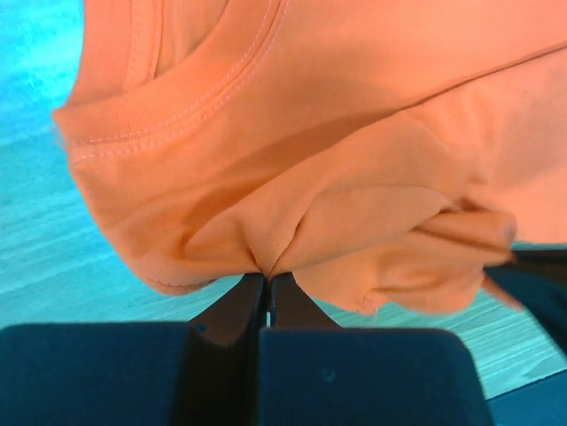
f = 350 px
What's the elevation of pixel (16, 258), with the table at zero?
0.0 inches
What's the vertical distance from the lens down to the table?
6.7 inches
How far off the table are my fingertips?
1.8 inches
